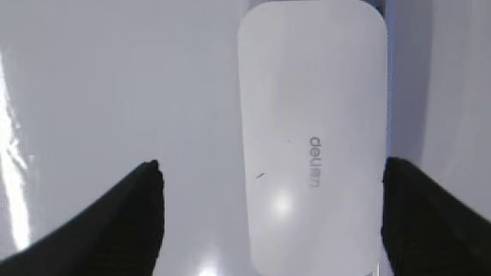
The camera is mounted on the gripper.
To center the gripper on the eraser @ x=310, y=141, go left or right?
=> right
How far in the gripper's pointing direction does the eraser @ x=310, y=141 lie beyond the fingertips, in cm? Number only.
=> 5.7
